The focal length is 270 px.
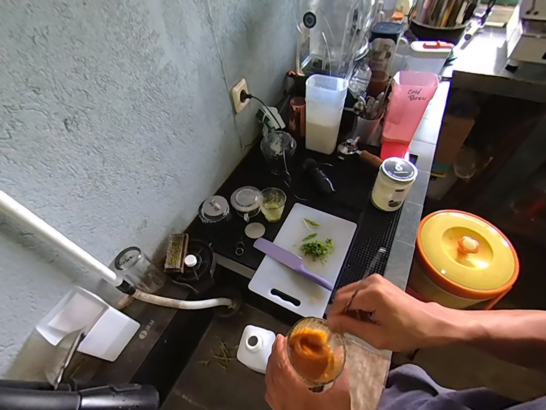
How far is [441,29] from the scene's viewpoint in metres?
1.22

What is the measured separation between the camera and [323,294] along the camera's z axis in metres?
0.63

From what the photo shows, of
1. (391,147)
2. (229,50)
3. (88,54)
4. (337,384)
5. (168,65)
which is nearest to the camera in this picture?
(337,384)

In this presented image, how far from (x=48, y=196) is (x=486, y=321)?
0.67 meters

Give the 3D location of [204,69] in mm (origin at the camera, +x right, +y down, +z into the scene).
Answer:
(-165, -328, 643)

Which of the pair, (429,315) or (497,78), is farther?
(497,78)

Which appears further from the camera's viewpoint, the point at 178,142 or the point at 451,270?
the point at 451,270

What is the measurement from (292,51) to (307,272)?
835 mm

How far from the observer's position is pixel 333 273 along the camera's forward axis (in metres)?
0.67

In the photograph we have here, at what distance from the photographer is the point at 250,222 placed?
0.78 m

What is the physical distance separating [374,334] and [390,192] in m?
0.48

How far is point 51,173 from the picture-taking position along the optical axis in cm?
41.8

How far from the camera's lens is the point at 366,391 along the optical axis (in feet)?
1.72

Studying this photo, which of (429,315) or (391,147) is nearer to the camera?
(429,315)

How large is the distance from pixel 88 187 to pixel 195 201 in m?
0.32

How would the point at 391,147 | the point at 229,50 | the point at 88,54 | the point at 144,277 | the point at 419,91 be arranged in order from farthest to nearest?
the point at 391,147 → the point at 419,91 → the point at 229,50 → the point at 144,277 → the point at 88,54

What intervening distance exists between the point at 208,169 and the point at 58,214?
40.0cm

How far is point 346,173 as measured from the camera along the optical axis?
852 mm

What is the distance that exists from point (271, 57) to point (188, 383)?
127.3cm

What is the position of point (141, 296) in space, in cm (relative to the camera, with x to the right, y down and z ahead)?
(-31.3, 21.6, 63.1)

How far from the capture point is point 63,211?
45.5 centimetres

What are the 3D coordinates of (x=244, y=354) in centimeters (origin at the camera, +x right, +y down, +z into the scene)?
(-6.1, 32.2, 57.3)

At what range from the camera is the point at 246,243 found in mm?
736
